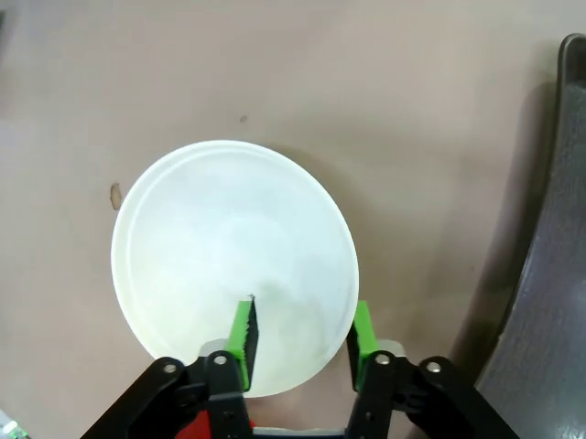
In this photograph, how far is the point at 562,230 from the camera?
145 mm

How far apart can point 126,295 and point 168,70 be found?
0.134 m

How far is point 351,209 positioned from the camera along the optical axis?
0.169 m

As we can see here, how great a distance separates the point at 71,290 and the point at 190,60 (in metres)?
0.189

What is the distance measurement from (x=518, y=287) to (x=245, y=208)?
0.496ft

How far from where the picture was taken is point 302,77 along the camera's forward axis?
165mm

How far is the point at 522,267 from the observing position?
0.505 ft

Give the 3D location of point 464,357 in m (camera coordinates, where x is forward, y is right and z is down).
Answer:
(0.167, 0.097, 0.076)

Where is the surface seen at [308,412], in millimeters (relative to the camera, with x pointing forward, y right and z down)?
(188, 7, 117)

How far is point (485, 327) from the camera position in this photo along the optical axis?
16.3cm

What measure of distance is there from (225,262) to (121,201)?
9.4 centimetres

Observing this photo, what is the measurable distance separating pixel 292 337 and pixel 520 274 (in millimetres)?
128

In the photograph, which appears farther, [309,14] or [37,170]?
[37,170]

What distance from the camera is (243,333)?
11.5cm

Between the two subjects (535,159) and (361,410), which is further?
(535,159)

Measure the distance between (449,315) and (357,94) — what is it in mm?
128

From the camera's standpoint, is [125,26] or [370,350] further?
[125,26]

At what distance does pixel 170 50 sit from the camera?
17.7 centimetres

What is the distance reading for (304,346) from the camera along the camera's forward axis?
0.468 feet

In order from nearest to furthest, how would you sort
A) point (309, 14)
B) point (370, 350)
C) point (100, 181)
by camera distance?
point (370, 350) < point (309, 14) < point (100, 181)

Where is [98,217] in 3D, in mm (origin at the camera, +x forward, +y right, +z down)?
(200, -136, -7)

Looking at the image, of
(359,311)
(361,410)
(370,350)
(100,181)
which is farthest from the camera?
(100,181)

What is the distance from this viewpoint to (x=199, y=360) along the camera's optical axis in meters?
0.101
